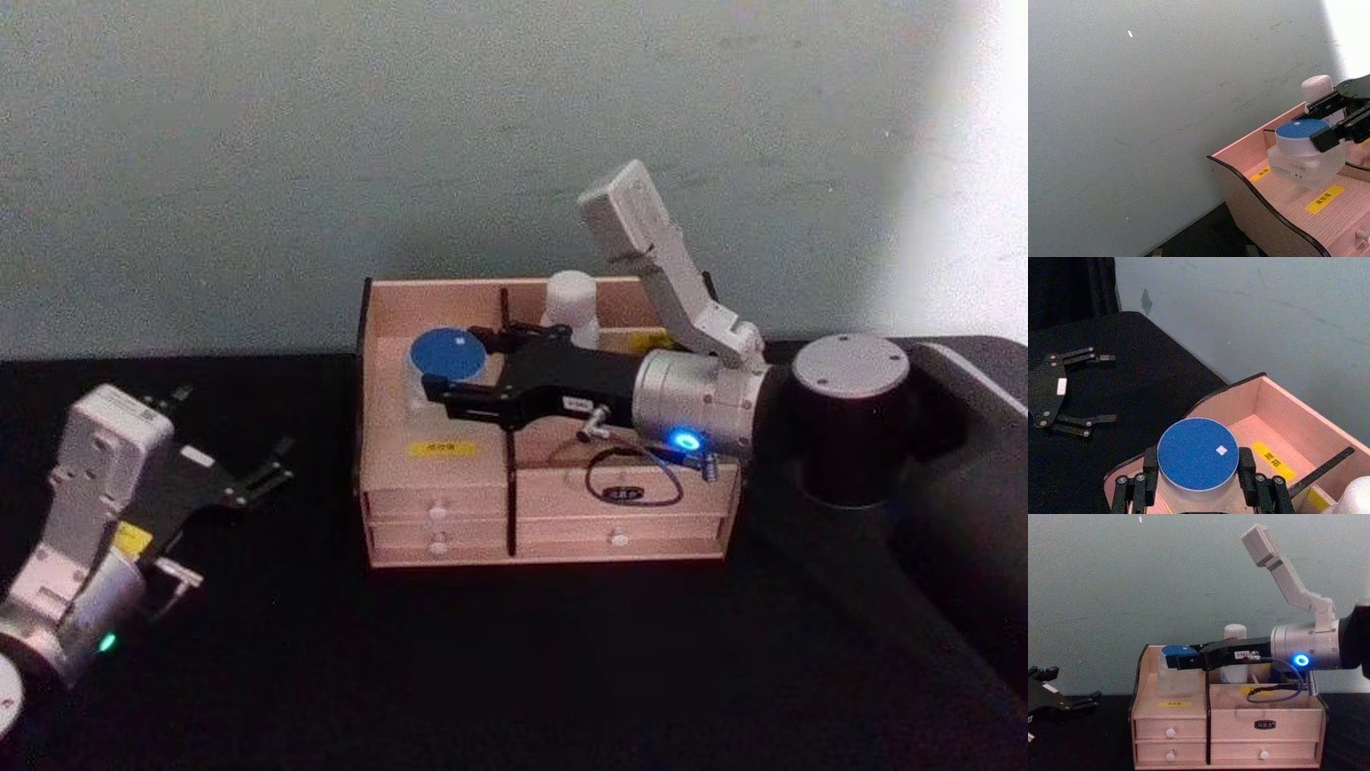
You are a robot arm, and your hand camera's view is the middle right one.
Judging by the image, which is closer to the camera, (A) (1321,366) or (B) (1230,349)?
(A) (1321,366)

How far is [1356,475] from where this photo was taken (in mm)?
229

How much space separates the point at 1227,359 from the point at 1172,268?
0.223 meters

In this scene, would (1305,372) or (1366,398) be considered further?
(1305,372)

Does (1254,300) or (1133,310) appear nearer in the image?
(1254,300)

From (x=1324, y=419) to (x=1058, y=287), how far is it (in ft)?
2.634

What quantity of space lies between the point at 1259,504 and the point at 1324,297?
25.0cm

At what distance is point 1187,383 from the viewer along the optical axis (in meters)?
0.499

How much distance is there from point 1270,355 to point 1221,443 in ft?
0.873

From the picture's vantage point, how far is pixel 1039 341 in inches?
24.41

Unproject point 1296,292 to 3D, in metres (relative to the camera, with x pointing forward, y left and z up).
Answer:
(0.322, -0.117, 0.113)

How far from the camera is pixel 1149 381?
1.641 ft

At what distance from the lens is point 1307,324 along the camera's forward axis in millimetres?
326

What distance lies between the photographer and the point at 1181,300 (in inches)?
21.65

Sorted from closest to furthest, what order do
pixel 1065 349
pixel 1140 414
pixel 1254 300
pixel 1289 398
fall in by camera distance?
1. pixel 1289 398
2. pixel 1254 300
3. pixel 1140 414
4. pixel 1065 349

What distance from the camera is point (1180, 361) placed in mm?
559

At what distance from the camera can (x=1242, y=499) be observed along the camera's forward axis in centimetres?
23.8

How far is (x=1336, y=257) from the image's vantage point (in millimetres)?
269

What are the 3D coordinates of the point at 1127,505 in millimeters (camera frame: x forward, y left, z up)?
(129, 34, -58)

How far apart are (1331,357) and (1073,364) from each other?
0.297 meters

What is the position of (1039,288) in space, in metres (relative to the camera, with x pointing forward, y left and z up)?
(0.728, 0.459, 0.278)

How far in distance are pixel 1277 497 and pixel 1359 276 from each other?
23.5cm

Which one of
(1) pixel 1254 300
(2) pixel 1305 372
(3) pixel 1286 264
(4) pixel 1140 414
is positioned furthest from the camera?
(4) pixel 1140 414
